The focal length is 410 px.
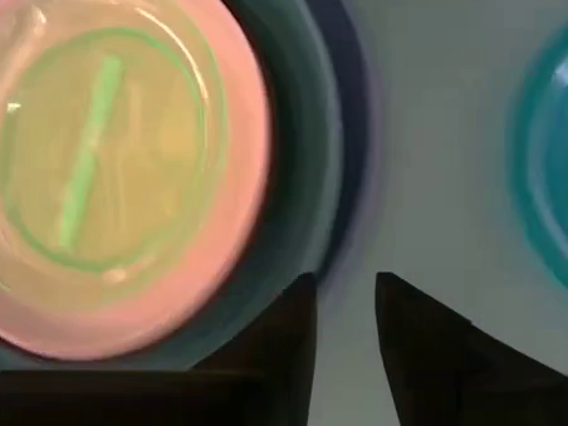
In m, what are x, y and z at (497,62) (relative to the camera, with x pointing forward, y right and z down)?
(0.173, 0.093, -0.066)

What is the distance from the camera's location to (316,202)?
166 mm

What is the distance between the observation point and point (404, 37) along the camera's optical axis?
0.184m

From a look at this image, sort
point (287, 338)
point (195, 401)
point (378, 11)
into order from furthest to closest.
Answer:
point (378, 11), point (287, 338), point (195, 401)

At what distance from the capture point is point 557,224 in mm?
161

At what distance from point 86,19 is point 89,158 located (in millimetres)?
65

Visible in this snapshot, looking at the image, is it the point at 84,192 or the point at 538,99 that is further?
the point at 84,192

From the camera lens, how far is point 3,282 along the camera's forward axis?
0.199 m

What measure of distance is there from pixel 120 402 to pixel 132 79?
19.0 cm

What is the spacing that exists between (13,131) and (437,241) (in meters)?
0.215

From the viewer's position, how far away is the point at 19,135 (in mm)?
213

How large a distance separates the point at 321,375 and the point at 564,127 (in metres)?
0.151

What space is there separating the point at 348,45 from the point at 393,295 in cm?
13.7

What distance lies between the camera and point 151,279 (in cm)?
17.9

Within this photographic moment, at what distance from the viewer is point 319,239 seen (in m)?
0.166

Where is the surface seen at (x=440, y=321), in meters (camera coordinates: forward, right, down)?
(0.075, 0.030, 0.020)

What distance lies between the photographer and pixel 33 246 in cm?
20.5

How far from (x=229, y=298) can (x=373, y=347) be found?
0.226 ft

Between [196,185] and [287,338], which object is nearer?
[287,338]

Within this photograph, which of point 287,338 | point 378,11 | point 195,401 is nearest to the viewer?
point 195,401

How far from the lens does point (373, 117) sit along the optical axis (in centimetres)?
18.5

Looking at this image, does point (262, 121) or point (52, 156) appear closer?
point (262, 121)

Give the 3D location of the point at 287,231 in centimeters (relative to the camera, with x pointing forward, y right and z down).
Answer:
(16.8, 0.2, 0.8)
